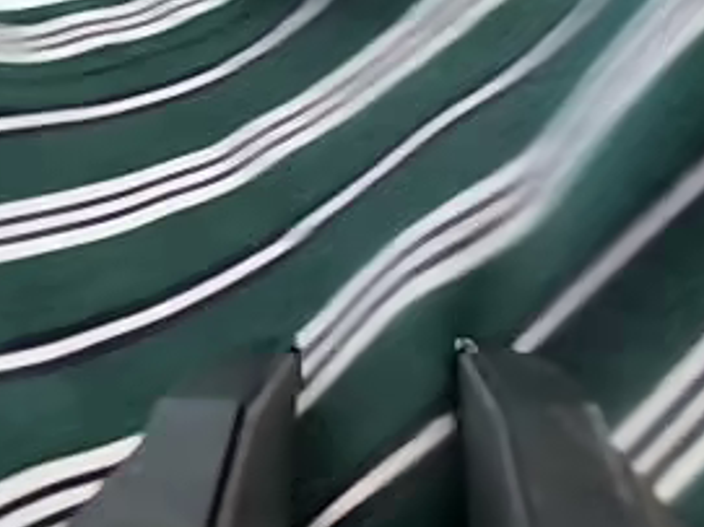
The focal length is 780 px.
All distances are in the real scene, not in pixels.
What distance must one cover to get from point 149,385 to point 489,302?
43mm

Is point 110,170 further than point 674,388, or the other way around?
point 110,170

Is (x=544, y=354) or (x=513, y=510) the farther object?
(x=544, y=354)

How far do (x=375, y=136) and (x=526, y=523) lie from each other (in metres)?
0.070

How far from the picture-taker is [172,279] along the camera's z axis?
0.351ft

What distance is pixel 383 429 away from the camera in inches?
3.50

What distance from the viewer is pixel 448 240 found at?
102 millimetres

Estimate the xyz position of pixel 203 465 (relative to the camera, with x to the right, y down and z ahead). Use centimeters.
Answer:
(-1.3, 1.7, 6.6)

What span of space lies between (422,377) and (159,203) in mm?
48

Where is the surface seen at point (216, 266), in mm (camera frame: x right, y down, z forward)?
(-19, 0, 108)

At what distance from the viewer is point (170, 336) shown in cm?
10.2

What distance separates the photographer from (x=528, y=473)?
0.214ft

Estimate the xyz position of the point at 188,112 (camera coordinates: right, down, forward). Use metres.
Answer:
(-0.026, -0.024, 0.125)

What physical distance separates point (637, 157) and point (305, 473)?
6.6 cm

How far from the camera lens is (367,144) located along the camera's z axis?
117mm

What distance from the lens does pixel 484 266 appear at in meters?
0.098

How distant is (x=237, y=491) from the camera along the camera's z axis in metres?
0.065

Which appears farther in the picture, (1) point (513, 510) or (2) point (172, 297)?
(2) point (172, 297)

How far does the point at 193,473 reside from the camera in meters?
0.065

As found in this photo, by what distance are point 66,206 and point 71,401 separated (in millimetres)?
32

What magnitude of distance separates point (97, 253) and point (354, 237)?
0.036 metres
